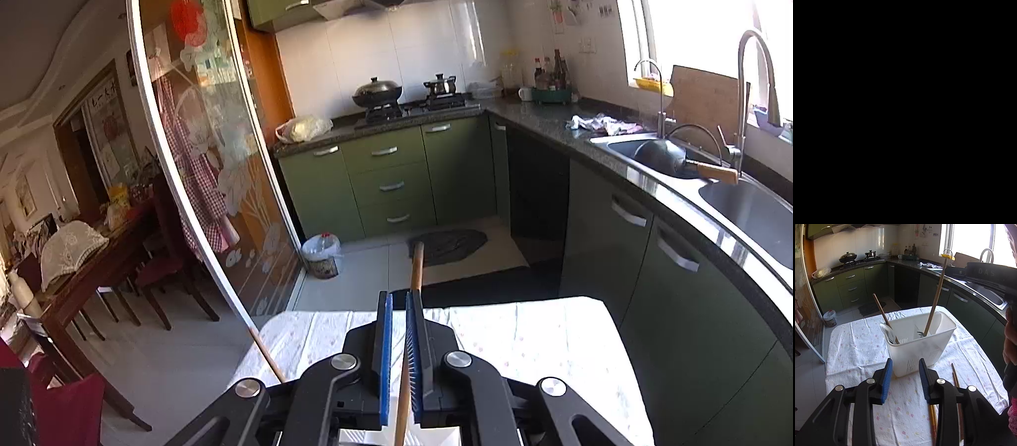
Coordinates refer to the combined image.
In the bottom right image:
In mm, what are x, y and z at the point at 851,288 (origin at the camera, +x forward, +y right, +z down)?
(1436, -884, -758)

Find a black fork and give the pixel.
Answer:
(920, 334)

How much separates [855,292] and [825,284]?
1.878ft

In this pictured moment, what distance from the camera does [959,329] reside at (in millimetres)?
428

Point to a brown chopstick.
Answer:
[881,312]

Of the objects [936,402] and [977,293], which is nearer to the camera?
[936,402]

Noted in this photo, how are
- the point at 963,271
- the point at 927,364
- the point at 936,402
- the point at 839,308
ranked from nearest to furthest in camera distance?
the point at 936,402
the point at 963,271
the point at 927,364
the point at 839,308

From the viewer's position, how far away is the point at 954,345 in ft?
1.176

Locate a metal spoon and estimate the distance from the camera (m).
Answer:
[887,332], 0.171 m

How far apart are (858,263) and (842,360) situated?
175.6 cm

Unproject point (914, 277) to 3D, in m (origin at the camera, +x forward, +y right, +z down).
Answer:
(1.031, 0.095, -0.626)

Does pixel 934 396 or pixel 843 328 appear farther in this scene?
pixel 843 328

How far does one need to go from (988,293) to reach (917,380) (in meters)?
1.031

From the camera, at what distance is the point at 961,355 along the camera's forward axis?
1.103ft

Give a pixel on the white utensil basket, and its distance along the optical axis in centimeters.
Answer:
(947,333), 19.6 centimeters

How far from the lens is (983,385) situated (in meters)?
0.252

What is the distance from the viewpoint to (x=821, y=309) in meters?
1.314

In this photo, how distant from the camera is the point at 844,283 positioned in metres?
1.308

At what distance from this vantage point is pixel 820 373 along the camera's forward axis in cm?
87.9

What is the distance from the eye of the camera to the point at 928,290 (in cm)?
92.8

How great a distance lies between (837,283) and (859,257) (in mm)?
791

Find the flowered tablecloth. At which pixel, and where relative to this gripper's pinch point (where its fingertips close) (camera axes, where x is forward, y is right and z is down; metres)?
(858,347), offset (0.216, -0.167, 0.007)
